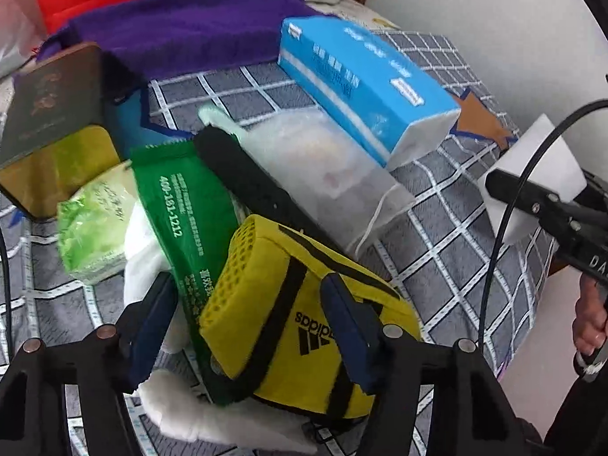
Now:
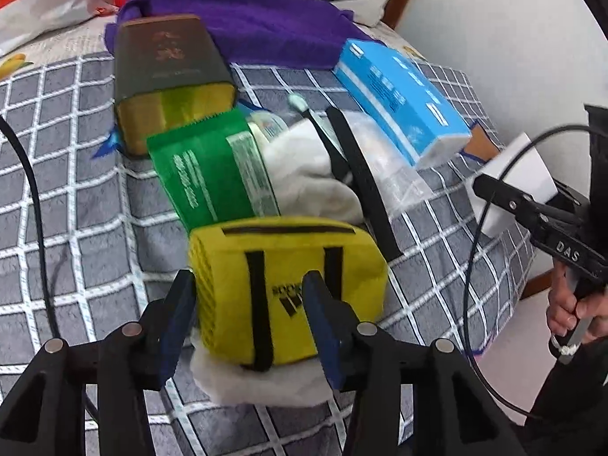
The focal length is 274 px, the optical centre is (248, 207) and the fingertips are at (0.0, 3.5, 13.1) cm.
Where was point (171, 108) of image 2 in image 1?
[62, 163]
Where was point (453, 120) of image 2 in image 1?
[430, 95]
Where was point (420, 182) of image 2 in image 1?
[396, 189]
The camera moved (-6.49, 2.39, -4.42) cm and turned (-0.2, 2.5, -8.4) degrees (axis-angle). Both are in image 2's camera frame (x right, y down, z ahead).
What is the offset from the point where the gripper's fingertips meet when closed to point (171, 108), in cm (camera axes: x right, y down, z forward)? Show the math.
Match in image 1: (62, 163)
Lens distortion: too large to triangulate
Estimated depth ~ 15.9 cm
Right of the camera ~ -4.9 cm
Down from the camera ~ -6.2 cm
From the fingertips = (right, down, depth) - fingertips = (-4.9, -6.2, 15.9) - (0.0, 3.5, 13.1) = (-4.9, -9.7, 2.8) cm
Is that point where the fingertips would close? no
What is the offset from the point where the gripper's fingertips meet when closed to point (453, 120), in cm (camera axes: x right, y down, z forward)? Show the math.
Match in image 1: (430, 95)
Lens distortion: too large to triangulate
Estimated depth ~ 20.6 cm
Right of the camera ~ 20.5 cm
Down from the camera ~ -8.8 cm
From the fingertips = (right, down, depth) - fingertips = (20.5, -8.8, 20.6) - (0.0, 3.5, 13.1) = (20.5, -12.3, 7.5) cm
Is that point where the fingertips would close? no
